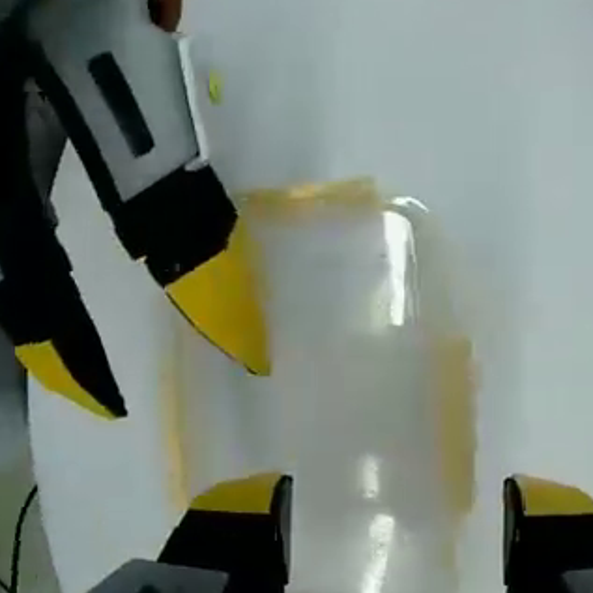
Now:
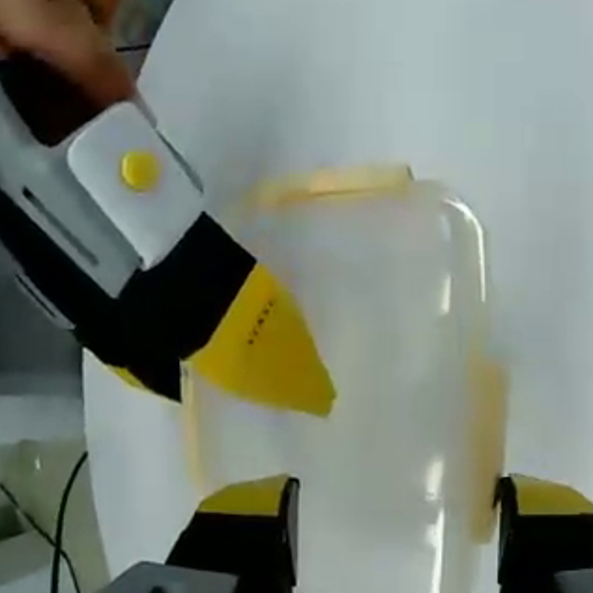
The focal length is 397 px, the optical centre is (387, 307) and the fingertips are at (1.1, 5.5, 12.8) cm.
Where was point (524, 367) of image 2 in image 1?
[487, 364]
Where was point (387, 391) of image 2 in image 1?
[353, 390]
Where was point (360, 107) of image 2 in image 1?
[322, 121]
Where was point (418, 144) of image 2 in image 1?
[373, 155]
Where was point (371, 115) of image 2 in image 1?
[333, 129]
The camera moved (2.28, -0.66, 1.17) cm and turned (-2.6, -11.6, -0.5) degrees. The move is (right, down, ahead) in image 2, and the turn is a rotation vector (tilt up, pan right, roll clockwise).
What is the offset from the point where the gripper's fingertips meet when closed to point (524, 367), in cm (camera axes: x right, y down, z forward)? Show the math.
In image 1: (487, 364)
Lens distortion: too large to triangulate
Depth ≈ 18.2 cm
Right of the camera ≈ 6.6 cm
Down from the camera ≈ 2.9 cm
From the fingertips = (right, down, depth) - fingertips = (6.6, 2.9, 18.2) - (1.1, 5.5, 12.8) = (5.5, -2.6, 5.4) cm
If I closed now, would that point be between the fingertips? no
